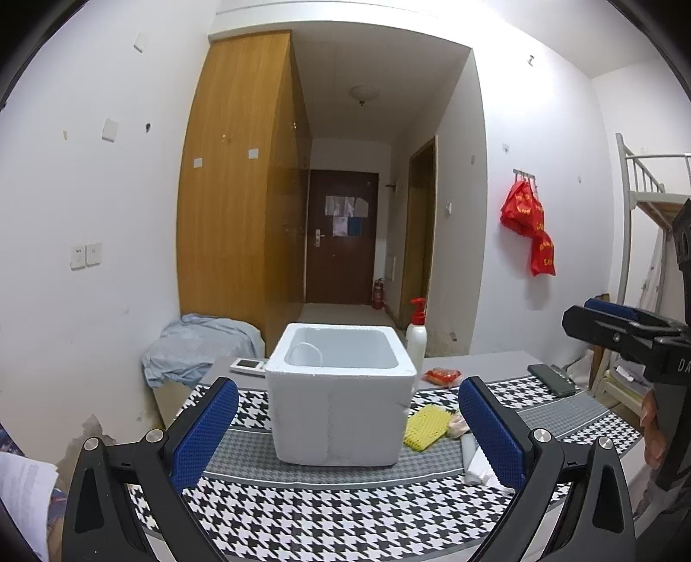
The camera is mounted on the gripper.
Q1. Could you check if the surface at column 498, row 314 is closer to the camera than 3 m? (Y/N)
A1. Y

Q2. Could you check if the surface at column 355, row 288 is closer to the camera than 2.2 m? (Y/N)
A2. N

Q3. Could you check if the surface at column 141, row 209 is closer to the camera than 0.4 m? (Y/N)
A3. N

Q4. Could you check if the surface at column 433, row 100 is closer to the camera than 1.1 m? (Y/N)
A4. N

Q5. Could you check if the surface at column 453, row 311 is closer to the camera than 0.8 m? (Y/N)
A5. N

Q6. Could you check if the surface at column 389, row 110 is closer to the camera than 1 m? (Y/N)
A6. N

